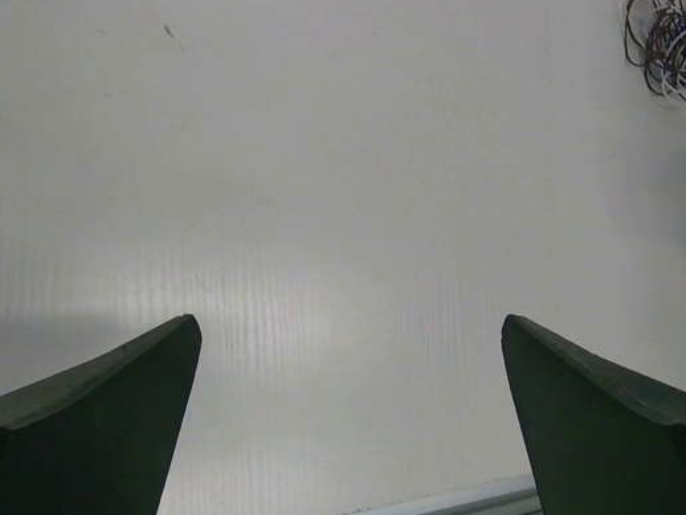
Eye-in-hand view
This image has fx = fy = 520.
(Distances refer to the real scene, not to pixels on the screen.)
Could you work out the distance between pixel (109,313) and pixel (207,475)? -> I get 0.098 metres.
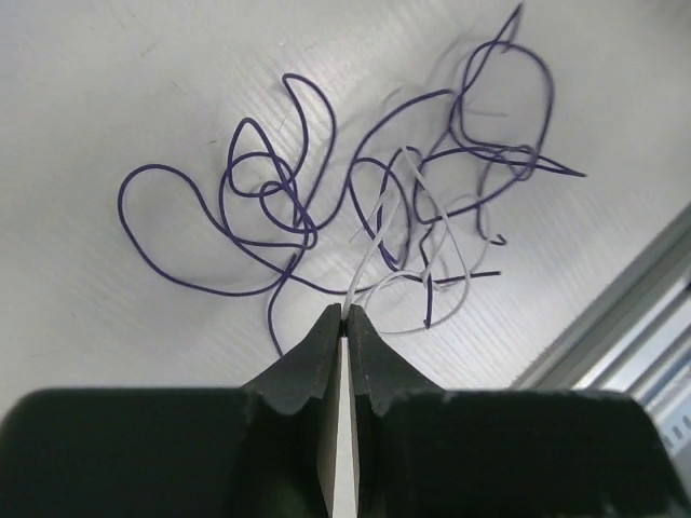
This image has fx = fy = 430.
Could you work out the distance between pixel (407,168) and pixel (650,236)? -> I get 0.177 metres.
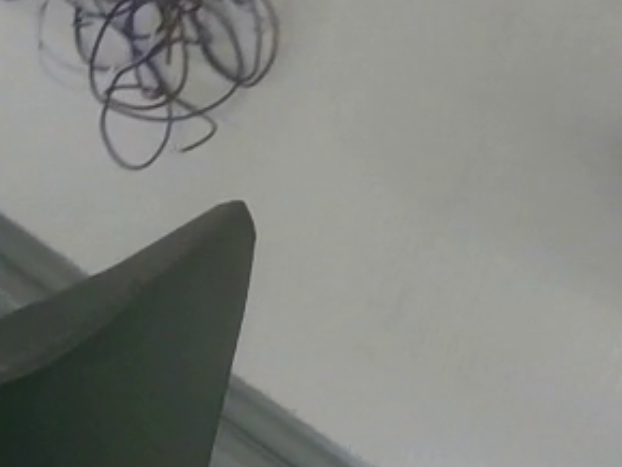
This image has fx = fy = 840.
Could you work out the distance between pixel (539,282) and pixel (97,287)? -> I get 0.239 metres.
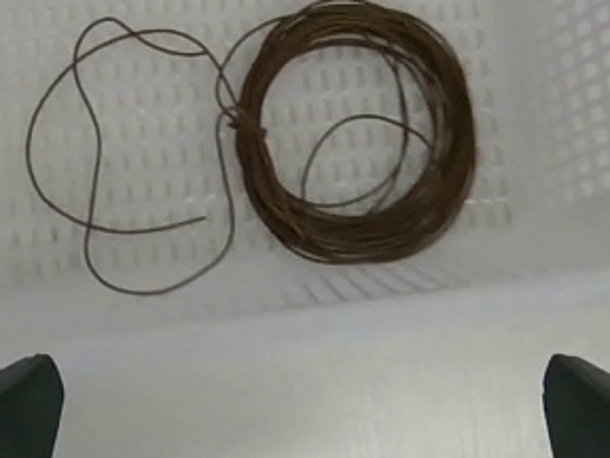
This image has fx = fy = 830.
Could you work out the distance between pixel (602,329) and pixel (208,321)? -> I get 0.224 metres.
